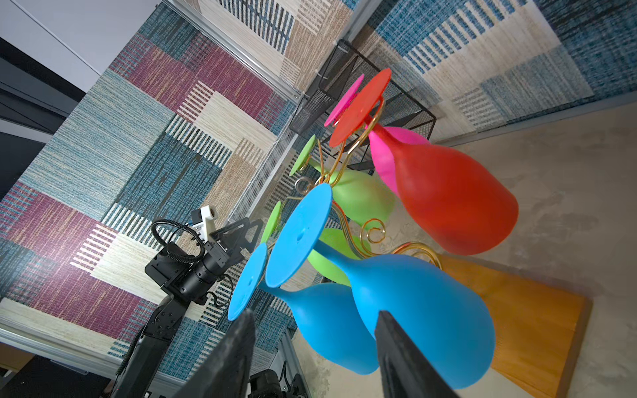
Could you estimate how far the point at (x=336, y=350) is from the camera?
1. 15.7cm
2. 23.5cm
2

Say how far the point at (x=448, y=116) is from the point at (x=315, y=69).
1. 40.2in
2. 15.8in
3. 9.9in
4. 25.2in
2

